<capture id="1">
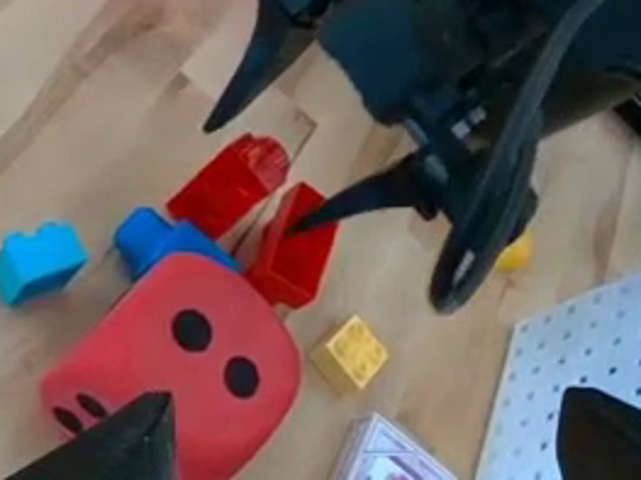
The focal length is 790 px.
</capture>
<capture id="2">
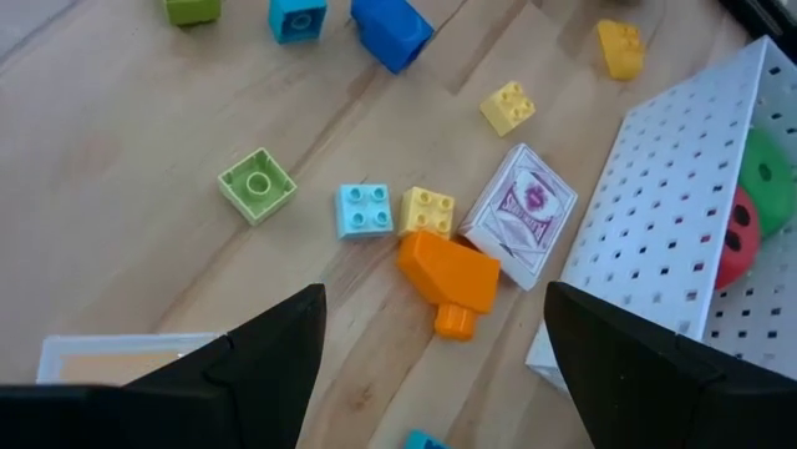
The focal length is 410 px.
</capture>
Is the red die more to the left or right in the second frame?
right
